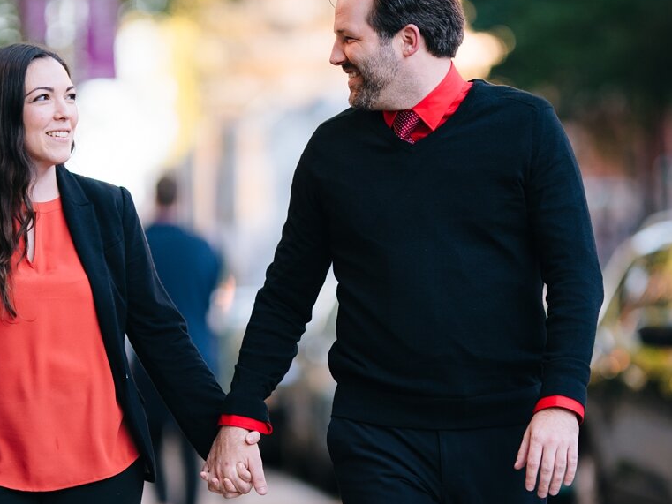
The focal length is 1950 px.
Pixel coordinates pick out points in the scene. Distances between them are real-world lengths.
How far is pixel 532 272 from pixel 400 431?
0.45m

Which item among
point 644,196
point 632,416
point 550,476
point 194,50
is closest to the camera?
point 550,476

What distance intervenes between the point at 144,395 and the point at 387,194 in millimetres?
6078

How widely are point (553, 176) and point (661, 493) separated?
5597 mm

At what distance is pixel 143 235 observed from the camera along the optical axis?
4411mm

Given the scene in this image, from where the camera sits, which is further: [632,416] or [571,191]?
[632,416]

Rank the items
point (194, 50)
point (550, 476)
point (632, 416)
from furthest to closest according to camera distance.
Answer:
point (194, 50) > point (632, 416) > point (550, 476)

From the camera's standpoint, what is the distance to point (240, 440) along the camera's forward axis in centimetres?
429

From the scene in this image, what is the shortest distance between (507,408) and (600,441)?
6.45 m

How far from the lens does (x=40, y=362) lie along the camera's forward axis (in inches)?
164

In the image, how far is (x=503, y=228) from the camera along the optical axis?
4139 mm

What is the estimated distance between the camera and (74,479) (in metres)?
4.11

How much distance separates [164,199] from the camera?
10.6 meters

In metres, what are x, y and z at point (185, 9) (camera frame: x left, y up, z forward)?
(2.28, 3.69, 29.78)

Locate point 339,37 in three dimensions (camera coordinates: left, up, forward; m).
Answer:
(-0.01, 0.47, 4.30)

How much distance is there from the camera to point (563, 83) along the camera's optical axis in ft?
86.2

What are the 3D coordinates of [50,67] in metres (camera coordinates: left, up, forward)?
(0.63, 0.41, 4.32)

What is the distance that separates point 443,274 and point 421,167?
0.24m

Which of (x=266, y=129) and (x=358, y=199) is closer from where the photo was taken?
(x=358, y=199)

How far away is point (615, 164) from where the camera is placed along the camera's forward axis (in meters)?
34.5

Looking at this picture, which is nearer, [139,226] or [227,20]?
[139,226]

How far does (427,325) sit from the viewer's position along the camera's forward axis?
411cm

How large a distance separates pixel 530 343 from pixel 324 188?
0.56 metres
